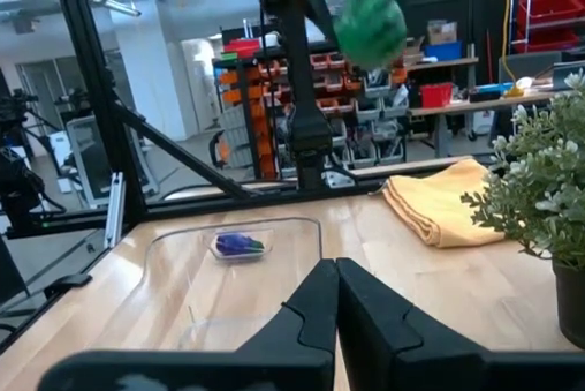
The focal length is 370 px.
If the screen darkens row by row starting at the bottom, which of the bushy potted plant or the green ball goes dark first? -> the bushy potted plant
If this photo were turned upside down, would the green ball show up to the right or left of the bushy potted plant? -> right
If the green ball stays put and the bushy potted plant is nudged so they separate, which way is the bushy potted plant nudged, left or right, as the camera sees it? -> right
